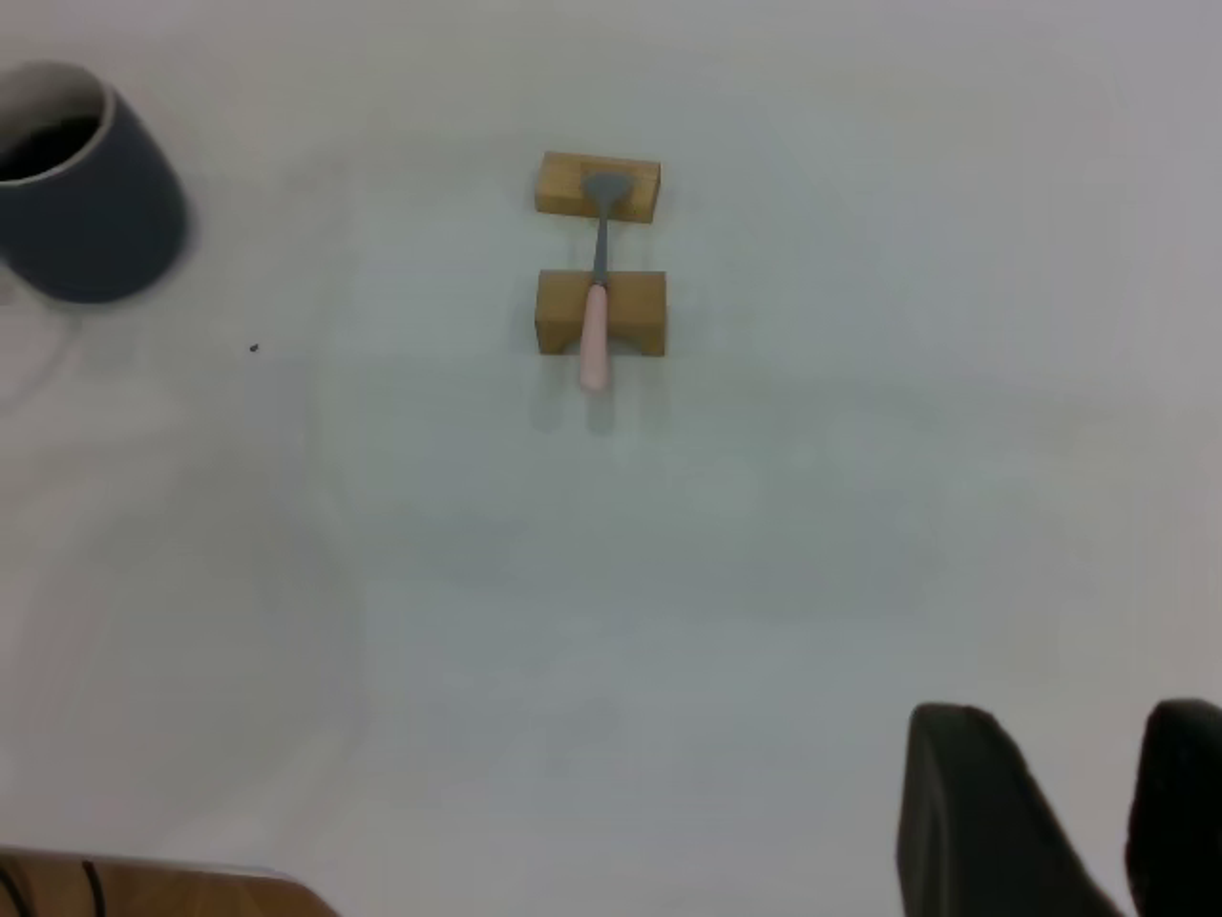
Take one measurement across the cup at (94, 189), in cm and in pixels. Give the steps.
True span ~ 10.4 cm
Endpoints: (94, 75), (94, 302)
Apparent span = 302 - 75 = 227 px
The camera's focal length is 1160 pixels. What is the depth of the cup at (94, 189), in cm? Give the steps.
Distance from the camera = focal length * true span / apparent span = 1160 * 10.4 / 227 = 53.1 cm
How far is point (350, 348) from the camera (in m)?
0.556
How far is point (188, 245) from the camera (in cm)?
58.7
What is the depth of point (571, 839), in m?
0.449
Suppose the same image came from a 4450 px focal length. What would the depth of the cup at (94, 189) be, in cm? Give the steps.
Distance from the camera = focal length * true span / apparent span = 4450 * 10.4 / 227 = 203.9 cm
